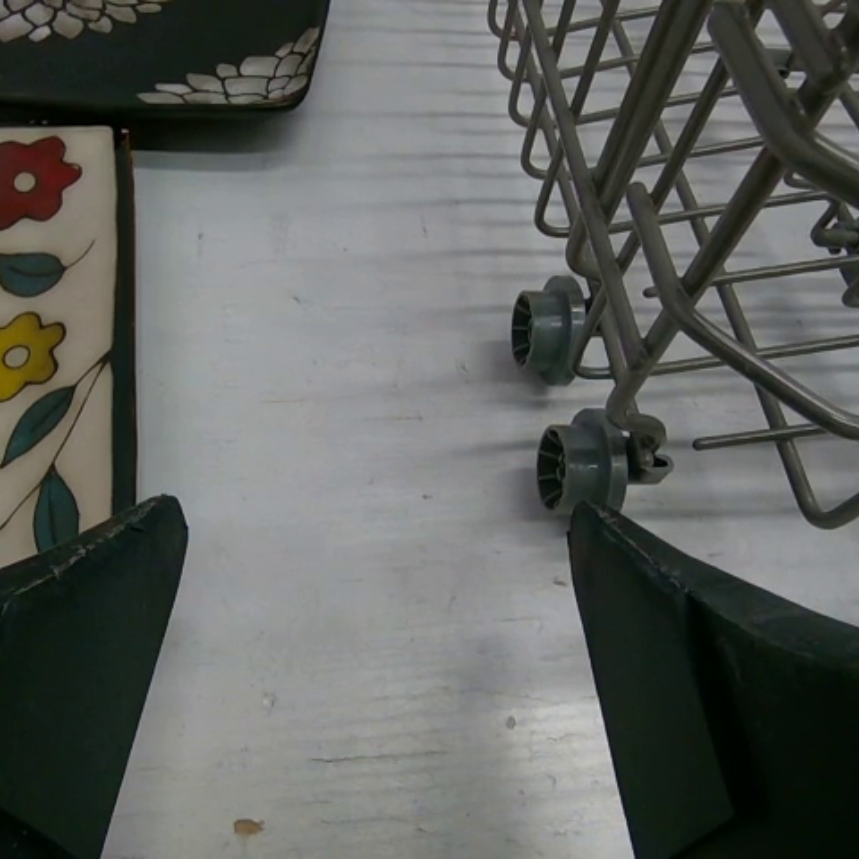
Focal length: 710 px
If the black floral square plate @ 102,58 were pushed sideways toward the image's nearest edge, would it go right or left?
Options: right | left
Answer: left
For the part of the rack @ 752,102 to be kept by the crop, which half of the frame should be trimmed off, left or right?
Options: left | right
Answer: left
